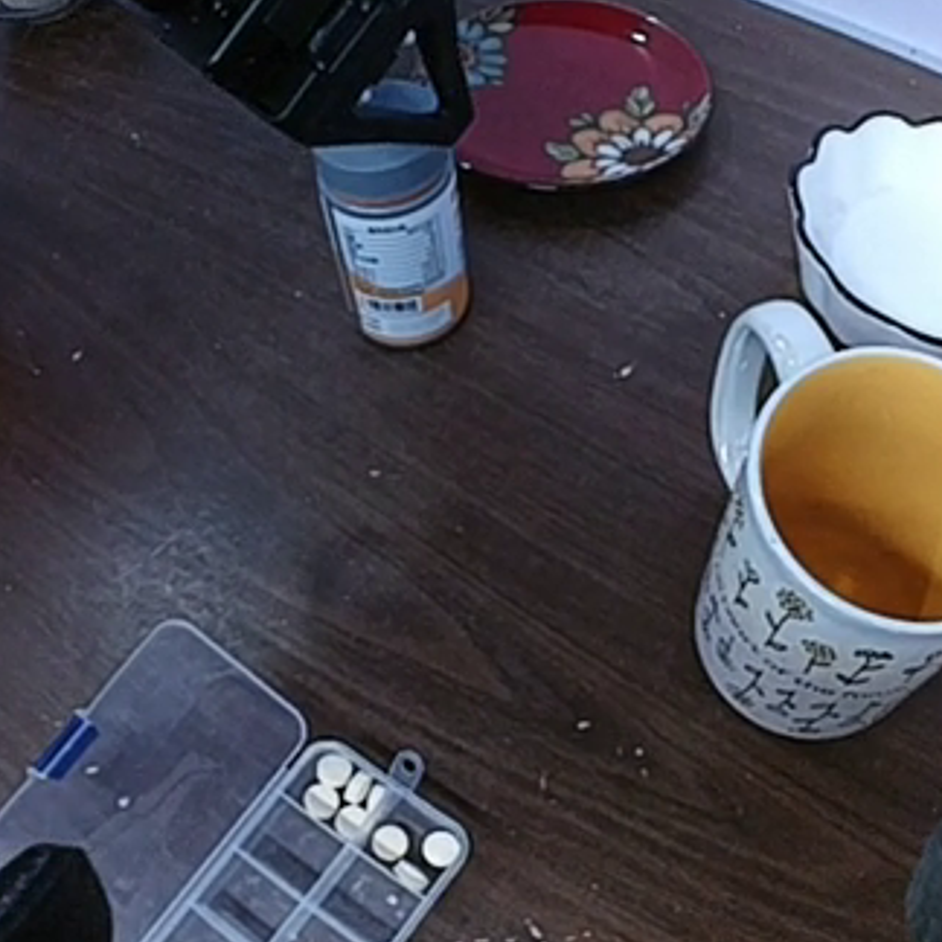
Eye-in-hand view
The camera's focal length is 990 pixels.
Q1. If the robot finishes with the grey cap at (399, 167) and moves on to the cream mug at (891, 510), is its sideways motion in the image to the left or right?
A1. Right.

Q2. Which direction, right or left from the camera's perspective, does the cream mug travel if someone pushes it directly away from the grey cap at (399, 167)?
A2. Right.

